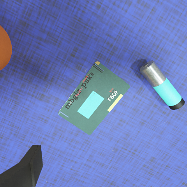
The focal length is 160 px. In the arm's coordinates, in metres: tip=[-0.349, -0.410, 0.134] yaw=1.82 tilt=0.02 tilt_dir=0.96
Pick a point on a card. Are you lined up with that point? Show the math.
Card: at (94, 98)
Spot straight below the gripper: (101, 102)
Error right in the picture ≈ -0.010 m
Error up in the picture ≈ 0.006 m
Picture right, in the arm's axes = (cos(yaw), sin(yaw)) = (cos(1.82), sin(1.82)) = (-0.247, 0.969)
Picture up, in the arm's axes = (-sin(yaw), cos(yaw)) = (-0.969, -0.247)
Move = error right × picture right + error up × picture up = -0.010 × (-0.247, 0.969) + 0.006 × (-0.969, -0.247) = (-0.003, -0.011) m
New position = tip + move = (-0.349, -0.410) + (-0.003, -0.011) = (-0.352, -0.421) m
Distance to move = √((-0.003)² + (-0.011)²) = 0.011 m
Lined up (within 0.02 m)? 0.011 < 0.02, so yes
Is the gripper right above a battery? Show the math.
Battery: at (162, 85)
Spot straight below the gripper: (101, 102)
Error right in the picture ≈ 0.067 m
Error up in the picture ≈ 0.024 m
Picture right, in the arm's axes = (cos(yaw), sin(yaw)) = (cos(1.82), sin(1.82)) = (-0.247, 0.969)
Picture up, in the arm's axes = (-sin(yaw), cos(yaw)) = (-0.969, -0.247)
Move = error right × picture right + error up × picture up = 0.067 × (-0.247, 0.969) + 0.024 × (-0.969, -0.247) = (-0.040, 0.059) m
New position = tip + move = (-0.349, -0.410) + (-0.040, 0.059) = (-0.389, -0.351) m
Distance to move = √((-0.040)² + 0.059²) = 0.071 m
Lined up (within 0.02 m)? 0.071 ≥ 0.02, so no
